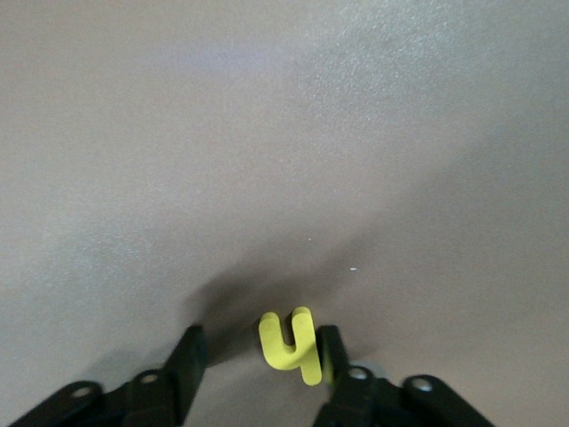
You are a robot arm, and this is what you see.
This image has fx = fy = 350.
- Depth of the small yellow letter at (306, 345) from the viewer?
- 5.9 inches
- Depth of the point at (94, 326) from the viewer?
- 6.2 inches
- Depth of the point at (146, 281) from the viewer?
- 6.1 inches
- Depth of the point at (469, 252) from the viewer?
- 6.0 inches
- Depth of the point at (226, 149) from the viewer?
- 5.7 inches
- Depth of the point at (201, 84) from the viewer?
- 5.6 inches
